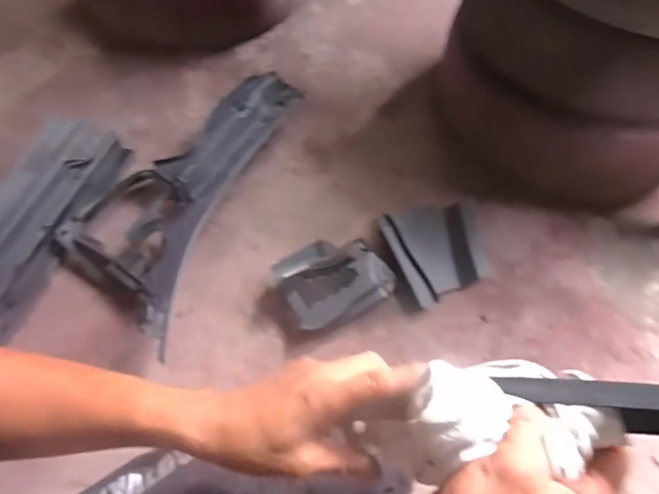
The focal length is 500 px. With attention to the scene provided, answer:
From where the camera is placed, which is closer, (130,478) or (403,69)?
(130,478)

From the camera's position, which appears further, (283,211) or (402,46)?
(402,46)

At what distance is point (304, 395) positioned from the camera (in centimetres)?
35.5

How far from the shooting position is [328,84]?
1.17 metres

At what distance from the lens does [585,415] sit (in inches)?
11.06

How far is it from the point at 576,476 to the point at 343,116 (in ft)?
3.06

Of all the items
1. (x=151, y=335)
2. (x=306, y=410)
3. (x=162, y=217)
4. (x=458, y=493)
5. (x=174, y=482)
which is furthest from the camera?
(x=162, y=217)

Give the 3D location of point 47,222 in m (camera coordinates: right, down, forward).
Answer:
(-0.523, -0.045, 0.922)

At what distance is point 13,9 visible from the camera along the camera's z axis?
1.25 m

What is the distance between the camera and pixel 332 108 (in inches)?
44.11

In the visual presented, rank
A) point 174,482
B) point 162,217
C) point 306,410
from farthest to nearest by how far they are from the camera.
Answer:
1. point 162,217
2. point 174,482
3. point 306,410

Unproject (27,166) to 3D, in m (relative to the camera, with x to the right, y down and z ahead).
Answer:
(-0.576, -0.154, 0.947)

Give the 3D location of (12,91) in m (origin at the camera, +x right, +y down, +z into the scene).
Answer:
(-0.732, -0.358, 1.146)

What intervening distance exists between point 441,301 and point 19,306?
0.75 metres

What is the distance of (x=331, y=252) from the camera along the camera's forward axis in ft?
2.92

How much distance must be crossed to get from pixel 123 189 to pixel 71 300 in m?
0.24

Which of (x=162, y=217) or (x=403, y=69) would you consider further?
(x=403, y=69)

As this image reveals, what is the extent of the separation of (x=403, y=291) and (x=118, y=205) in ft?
1.92

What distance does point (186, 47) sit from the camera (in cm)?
120.7

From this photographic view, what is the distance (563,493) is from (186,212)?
0.76 metres

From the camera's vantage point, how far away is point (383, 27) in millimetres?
1261

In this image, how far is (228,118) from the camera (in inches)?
38.66

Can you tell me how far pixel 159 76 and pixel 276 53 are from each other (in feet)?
0.95
